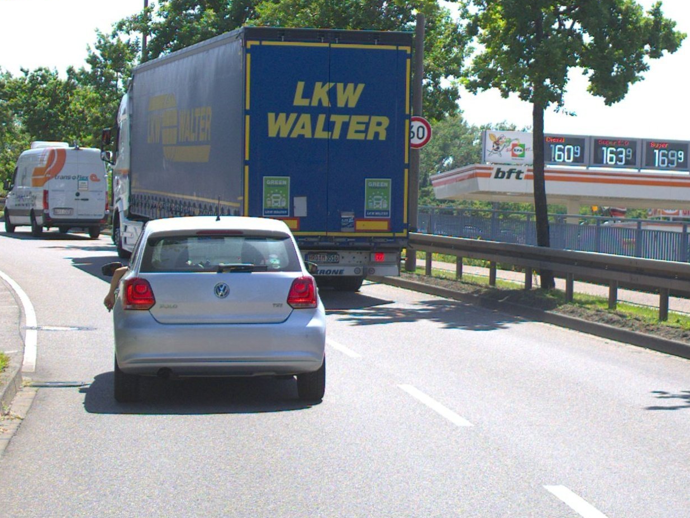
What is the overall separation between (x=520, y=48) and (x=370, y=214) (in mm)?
3390

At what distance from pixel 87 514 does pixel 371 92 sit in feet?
62.8

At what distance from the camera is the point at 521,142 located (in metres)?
60.6

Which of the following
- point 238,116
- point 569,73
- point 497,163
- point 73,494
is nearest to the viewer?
point 73,494

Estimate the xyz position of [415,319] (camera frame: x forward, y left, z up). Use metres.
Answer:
(25.07, -0.93, -0.78)

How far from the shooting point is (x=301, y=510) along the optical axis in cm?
977

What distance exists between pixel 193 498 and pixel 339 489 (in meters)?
0.83

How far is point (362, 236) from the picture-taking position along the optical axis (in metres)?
28.4

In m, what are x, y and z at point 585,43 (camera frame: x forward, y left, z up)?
(27.70, -3.49, 3.09)

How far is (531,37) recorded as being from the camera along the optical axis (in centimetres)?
2868

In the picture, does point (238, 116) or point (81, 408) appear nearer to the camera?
point (81, 408)

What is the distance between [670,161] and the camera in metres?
61.2

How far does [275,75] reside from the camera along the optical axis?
1100 inches

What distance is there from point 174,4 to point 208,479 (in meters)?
43.4

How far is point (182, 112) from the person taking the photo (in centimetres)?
3588

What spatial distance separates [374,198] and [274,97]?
2.13 metres

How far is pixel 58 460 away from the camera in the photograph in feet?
38.2

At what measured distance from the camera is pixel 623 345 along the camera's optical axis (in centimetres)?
2097

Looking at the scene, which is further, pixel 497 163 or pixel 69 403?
pixel 497 163

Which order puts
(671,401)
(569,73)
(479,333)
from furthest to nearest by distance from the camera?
(569,73), (479,333), (671,401)

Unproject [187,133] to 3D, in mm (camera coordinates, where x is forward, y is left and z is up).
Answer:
(35549, 2923, 2308)

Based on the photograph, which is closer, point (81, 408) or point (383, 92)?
point (81, 408)

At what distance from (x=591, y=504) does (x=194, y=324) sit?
488 centimetres
